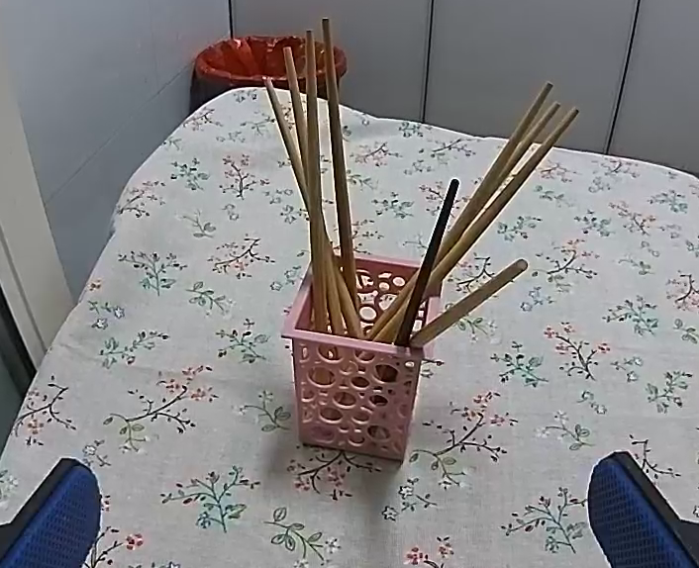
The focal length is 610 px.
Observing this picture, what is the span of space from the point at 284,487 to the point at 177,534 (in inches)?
2.73

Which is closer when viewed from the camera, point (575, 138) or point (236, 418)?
point (236, 418)

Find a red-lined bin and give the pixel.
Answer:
[246, 64]

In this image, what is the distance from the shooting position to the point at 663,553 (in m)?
0.079

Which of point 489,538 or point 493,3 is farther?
point 493,3

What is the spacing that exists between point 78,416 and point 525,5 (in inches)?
40.52

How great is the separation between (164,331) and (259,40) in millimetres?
789

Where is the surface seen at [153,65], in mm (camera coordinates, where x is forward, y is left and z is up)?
(831, 288, 324)

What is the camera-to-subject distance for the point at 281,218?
0.552 metres

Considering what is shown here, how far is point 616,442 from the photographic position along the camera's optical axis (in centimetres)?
36.8

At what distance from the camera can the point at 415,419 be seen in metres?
0.387

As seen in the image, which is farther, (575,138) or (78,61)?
(575,138)

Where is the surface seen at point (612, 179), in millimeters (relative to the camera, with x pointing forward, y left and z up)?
(630, -293, 117)

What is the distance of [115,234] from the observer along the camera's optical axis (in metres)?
0.483

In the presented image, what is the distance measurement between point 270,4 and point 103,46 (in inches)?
19.72

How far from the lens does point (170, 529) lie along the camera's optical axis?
12.41 inches

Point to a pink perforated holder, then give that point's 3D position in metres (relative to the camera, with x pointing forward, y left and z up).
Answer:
(356, 372), at (0.318, -0.004, -0.046)

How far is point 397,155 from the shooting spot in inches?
25.28

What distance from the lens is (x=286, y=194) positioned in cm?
58.0
